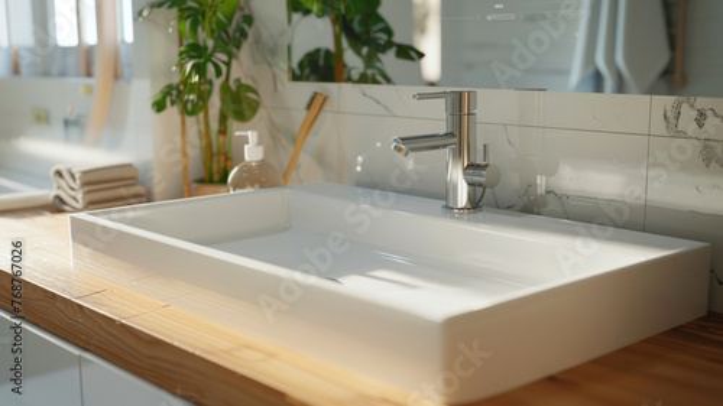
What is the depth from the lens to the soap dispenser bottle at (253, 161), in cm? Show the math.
Edge pixels: (253, 130), (253, 189)
Actual size across the line of sight ≈ 12.2 cm
Apparent size = 189 - 130 = 59 px
Focal length ≈ 860 px
Depth = focal length * actual size / apparent size = 860 * 12.2 / 59 = 177.8 cm
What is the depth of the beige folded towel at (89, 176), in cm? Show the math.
Edge pixels: (51, 177), (138, 174)
Actual size across the line of sight ≈ 20.8 cm
Apparent size = sqrt((138 - 51)^2 + (177 - 174)^2) = 87 px
Depth = focal length * actual size / apparent size = 860 * 20.8 / 87 = 205.6 cm
